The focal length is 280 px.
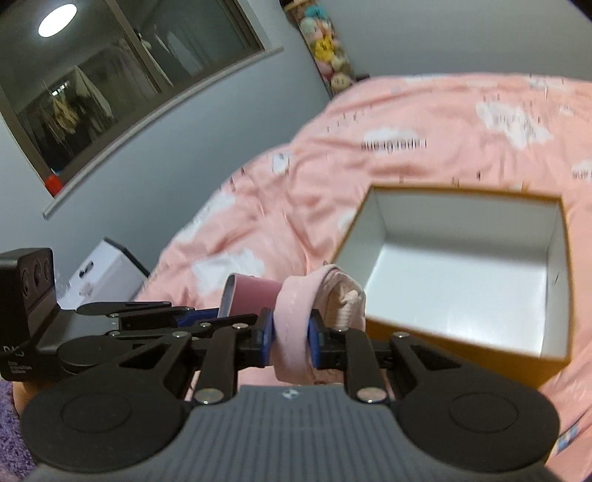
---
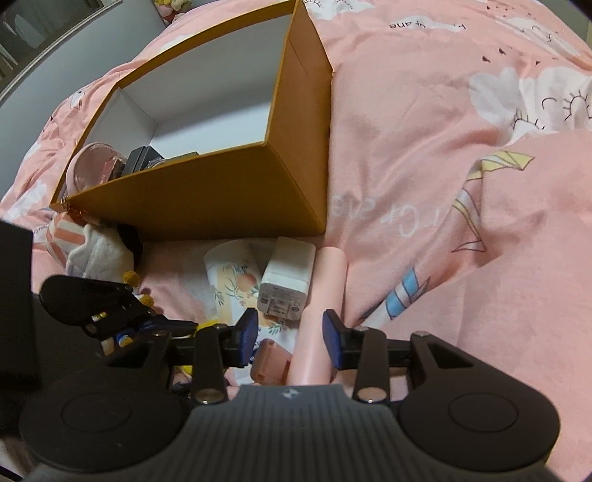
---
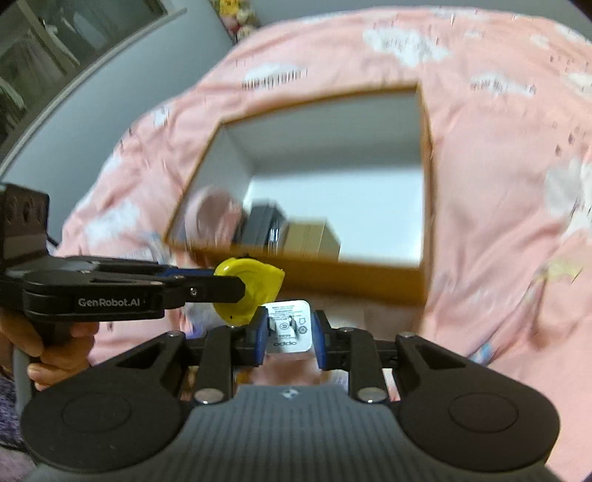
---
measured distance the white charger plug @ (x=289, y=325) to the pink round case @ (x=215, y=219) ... 217 mm
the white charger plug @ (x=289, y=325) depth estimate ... 124 mm
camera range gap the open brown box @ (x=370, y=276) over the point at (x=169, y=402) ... 171 mm
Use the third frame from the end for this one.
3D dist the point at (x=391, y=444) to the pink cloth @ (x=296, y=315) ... 83 mm
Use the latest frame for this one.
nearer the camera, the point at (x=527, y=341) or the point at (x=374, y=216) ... the point at (x=527, y=341)
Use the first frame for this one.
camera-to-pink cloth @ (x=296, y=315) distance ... 122 mm
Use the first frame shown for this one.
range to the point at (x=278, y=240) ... 504 mm
